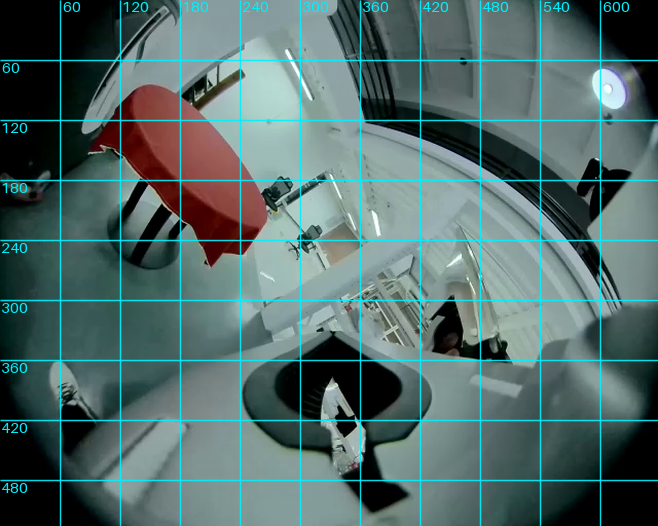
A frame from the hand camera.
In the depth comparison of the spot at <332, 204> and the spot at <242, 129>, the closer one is the spot at <242, 129>.
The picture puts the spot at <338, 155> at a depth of 3.85 metres.
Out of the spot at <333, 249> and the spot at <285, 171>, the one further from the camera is the spot at <333, 249>.
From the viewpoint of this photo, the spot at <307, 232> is 4.85 metres away.
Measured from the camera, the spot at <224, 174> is 0.61 metres away.
